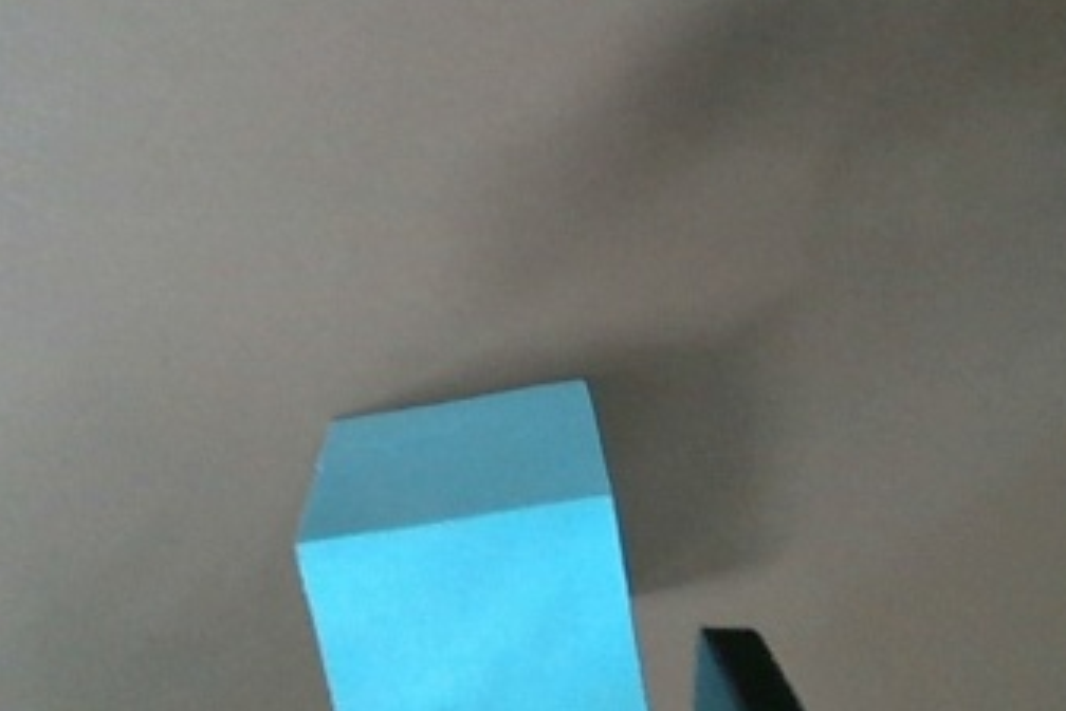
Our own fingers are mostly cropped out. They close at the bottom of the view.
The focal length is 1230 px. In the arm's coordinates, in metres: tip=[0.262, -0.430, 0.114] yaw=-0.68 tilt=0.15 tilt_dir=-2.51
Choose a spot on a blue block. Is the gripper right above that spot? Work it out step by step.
Blue block: pixel (461, 572)
Going straight down, the gripper lands at: (388, 366)
Error right in the picture ≈ 0.016 m
Error up in the picture ≈ -0.020 m
Picture right, in the arm's axes = (cos(yaw), sin(yaw)) = (cos(-0.68), sin(-0.68)) = (0.778, -0.629)
Picture up, in the arm's axes = (-sin(yaw), cos(yaw)) = (0.629, 0.778)
Move = error right * picture right + error up * picture up = 0.016 * (0.778, -0.629) + (-0.020) * (0.629, 0.778) = (0.000, -0.026) m
Target = tip + move = (0.262, -0.430) + (0.000, -0.026) = (0.262, -0.456) m
Distance to move = sqrt(0.000^2 + (-0.026)^2) = 0.026 m
Lined up (within 0.02 m)? 0.026 >= 0.02, so no
